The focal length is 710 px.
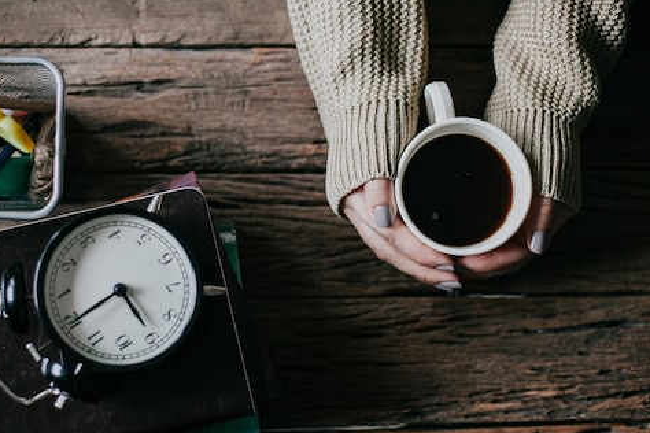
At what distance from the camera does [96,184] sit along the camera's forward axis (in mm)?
818

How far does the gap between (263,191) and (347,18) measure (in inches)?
9.3

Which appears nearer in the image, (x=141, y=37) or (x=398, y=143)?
(x=398, y=143)

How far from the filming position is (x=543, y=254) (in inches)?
29.8

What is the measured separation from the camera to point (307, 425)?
2.68ft

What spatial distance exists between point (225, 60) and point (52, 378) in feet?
1.36

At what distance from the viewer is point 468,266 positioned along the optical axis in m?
0.67

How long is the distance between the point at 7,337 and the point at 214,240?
22cm

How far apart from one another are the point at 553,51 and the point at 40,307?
0.54 metres

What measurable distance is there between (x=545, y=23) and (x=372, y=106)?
0.19 m

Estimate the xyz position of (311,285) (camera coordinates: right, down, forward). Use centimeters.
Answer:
(-2, 8, 83)

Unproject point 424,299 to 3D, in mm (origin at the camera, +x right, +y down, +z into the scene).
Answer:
(116, 97, 833)

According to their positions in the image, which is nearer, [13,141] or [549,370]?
[13,141]

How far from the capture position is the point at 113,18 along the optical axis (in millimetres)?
842

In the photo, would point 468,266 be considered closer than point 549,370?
Yes

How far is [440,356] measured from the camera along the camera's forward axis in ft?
2.72

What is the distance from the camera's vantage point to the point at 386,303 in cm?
83

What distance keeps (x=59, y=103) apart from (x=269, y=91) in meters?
0.25

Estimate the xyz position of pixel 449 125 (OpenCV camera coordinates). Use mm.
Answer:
(112, -83, 649)

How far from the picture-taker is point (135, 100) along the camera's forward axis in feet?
2.74

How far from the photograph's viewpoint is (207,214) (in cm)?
68
